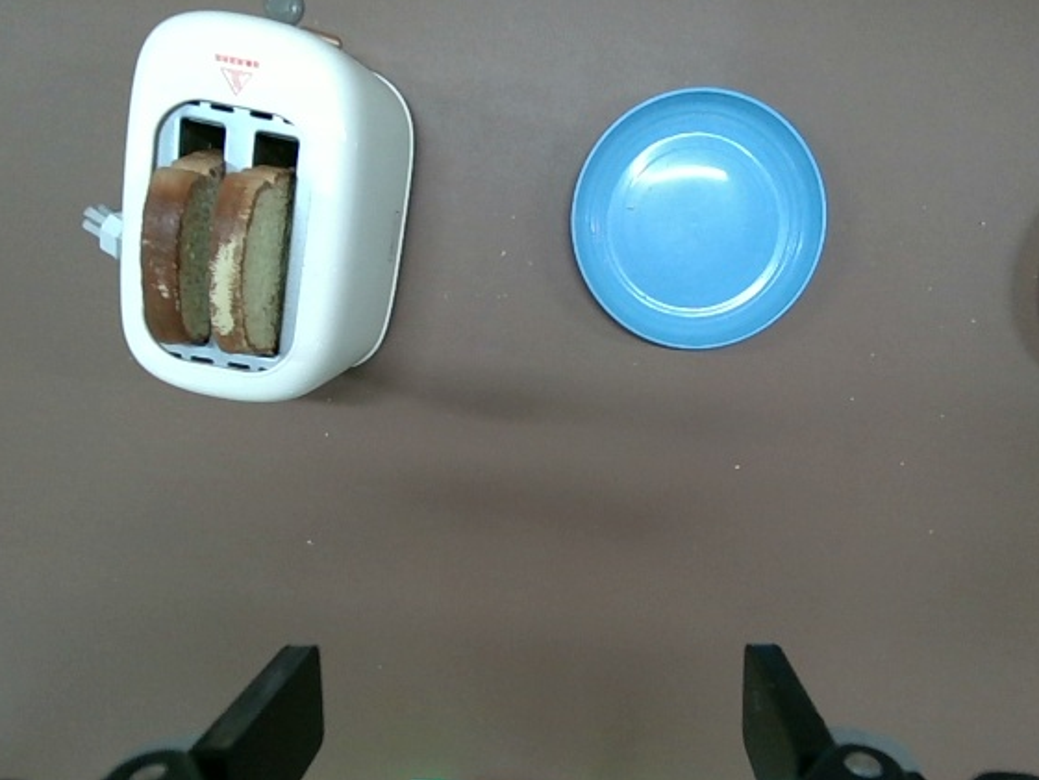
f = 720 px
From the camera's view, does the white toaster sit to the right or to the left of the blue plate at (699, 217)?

Left.

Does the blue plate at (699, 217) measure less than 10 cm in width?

No.

